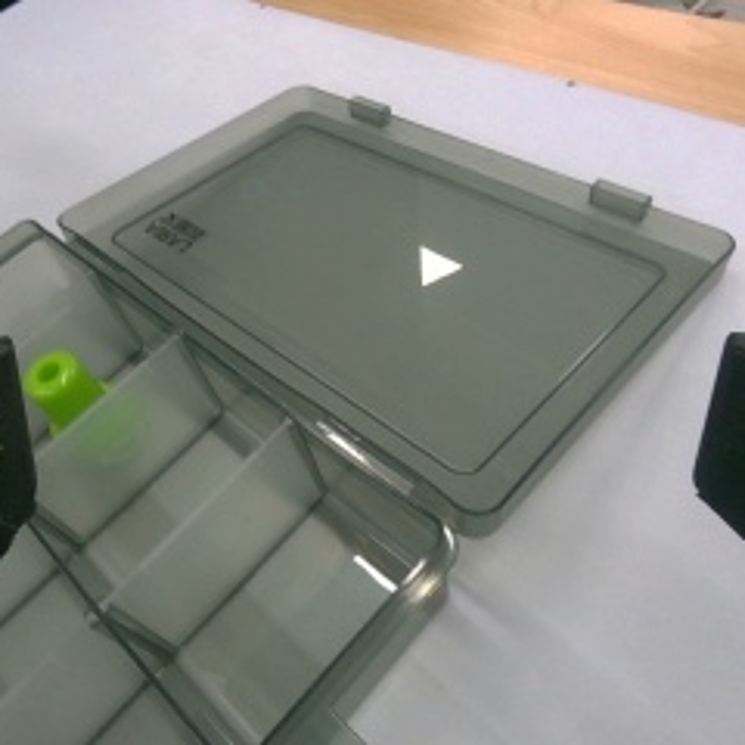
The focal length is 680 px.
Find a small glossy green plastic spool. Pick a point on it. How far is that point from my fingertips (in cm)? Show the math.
Where the fingertips would meet: pixel (369, 411), depth ≈ 11.2 cm
Small glossy green plastic spool: pixel (63, 386), depth ≈ 19.9 cm
Forward = object depth − fingertip depth = 19.9 − 11.2 = 8.7 cm
Right of the fingertips ≈ -8.3 cm
Down from the fingertips ≈ -0.2 cm
Distance = √(forward² + right² + down²) = √(8.7² + (-8.3)² + (-0.2)²) = 12.0 cm
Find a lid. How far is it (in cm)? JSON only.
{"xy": [433, 287], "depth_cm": 24.0}
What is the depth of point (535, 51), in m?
0.35
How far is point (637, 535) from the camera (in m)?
0.18
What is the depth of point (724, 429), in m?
0.08
